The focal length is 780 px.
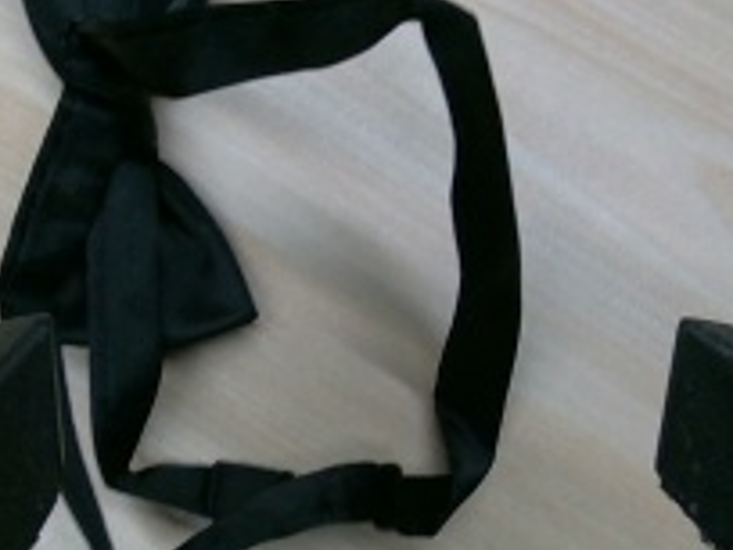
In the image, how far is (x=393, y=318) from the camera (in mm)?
172

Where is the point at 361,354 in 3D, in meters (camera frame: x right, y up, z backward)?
(-0.002, -0.017, -0.170)

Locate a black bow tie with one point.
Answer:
[127, 217]

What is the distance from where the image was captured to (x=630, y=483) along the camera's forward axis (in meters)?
0.172

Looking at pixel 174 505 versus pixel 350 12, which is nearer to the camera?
pixel 350 12

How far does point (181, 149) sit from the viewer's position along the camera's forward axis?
0.567ft

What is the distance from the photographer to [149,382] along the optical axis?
15.4 cm

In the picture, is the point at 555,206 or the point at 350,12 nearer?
the point at 350,12

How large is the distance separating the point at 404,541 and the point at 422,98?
3.83 inches

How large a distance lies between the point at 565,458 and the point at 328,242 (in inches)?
2.72

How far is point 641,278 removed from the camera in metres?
0.179

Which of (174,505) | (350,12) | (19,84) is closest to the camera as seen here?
(350,12)

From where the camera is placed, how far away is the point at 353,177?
176 millimetres

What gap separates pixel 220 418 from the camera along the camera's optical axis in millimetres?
164

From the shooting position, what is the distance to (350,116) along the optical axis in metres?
0.178

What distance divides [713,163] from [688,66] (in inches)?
0.92

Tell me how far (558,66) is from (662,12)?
0.028m

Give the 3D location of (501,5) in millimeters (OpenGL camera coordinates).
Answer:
(30, 62, -186)
